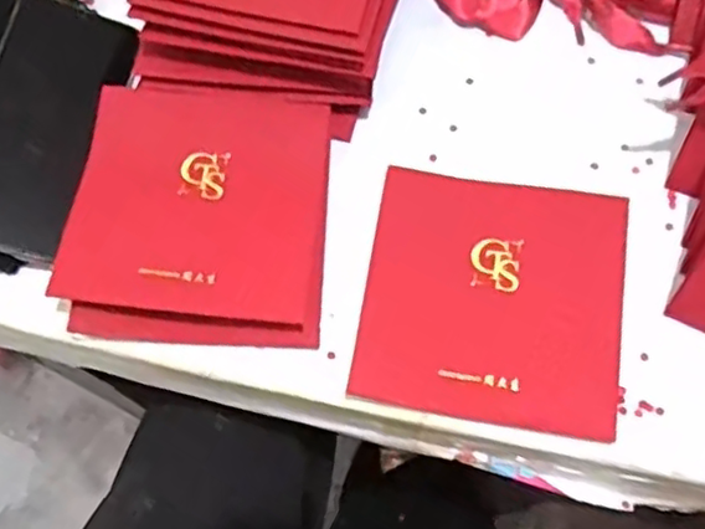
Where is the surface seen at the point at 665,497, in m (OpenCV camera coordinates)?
(0.181, 0.135, 0.440)

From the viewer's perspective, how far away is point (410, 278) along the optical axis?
0.420 metres

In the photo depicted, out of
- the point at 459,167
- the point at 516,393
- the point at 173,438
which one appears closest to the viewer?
the point at 516,393

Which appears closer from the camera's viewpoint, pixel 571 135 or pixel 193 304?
pixel 193 304

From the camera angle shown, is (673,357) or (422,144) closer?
(673,357)

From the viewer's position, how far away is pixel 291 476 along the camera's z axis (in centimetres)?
53.6

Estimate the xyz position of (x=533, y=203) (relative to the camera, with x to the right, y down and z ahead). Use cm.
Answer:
(10.3, -3.5, 43.3)

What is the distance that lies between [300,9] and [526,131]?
0.156 meters

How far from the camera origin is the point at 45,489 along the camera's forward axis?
3.896 feet

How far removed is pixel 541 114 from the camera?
469 millimetres

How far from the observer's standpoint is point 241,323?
40.8 centimetres

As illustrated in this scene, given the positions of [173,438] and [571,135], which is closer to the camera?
[571,135]

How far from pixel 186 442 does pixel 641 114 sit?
0.370m

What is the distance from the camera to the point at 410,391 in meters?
0.401

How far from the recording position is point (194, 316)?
0.402 metres

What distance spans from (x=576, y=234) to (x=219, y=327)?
0.206 meters

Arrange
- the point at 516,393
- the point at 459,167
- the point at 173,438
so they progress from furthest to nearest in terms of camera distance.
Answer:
1. the point at 173,438
2. the point at 459,167
3. the point at 516,393

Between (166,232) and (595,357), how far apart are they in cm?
24.3

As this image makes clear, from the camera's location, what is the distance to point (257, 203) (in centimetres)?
43.0

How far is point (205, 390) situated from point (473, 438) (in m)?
0.163

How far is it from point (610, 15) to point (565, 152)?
0.097m

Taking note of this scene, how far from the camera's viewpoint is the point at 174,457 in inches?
20.52

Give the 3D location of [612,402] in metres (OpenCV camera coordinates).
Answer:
(0.136, 0.072, 0.396)
